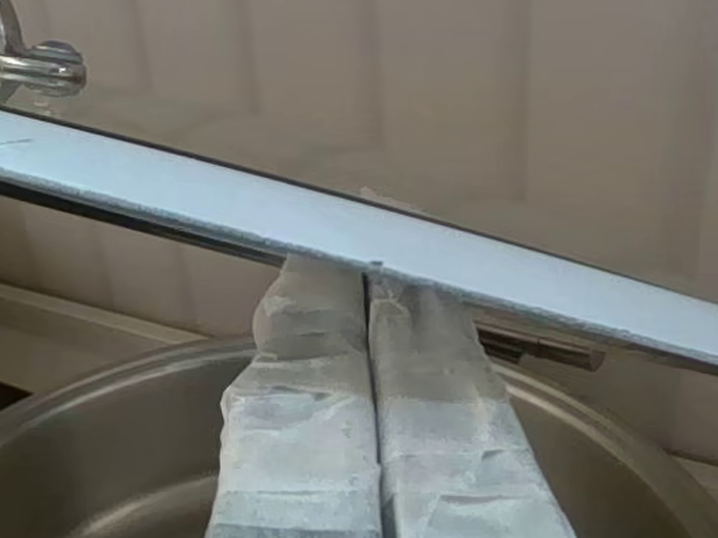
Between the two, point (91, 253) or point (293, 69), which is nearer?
point (293, 69)

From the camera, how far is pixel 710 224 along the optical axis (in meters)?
0.39

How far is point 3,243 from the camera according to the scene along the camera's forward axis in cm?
65.7

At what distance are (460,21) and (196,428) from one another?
0.746 ft

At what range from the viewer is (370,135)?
45.5cm

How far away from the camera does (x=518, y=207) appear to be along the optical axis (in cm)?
43.7

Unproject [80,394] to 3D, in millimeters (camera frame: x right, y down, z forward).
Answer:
(-129, 58, 392)

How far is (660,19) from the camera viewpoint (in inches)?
14.25

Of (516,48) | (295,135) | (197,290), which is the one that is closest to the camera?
(516,48)

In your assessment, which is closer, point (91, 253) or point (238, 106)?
point (238, 106)

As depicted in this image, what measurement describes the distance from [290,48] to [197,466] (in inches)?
8.54

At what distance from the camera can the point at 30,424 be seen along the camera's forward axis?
1.239 ft

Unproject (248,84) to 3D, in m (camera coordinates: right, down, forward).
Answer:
(-0.061, -0.100, 0.475)

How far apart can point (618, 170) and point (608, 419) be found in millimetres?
119

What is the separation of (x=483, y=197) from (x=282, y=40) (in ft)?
0.43

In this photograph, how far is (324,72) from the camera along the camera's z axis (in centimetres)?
44.8

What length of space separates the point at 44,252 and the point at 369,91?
0.32 meters

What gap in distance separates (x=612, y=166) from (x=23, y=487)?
299 millimetres

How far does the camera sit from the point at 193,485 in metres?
0.42

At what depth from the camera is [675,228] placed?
40.1cm

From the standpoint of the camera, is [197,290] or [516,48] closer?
[516,48]

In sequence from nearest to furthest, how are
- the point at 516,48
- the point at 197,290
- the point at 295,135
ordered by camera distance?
the point at 516,48, the point at 295,135, the point at 197,290

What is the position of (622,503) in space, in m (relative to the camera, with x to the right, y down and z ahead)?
(0.098, 0.088, 0.334)
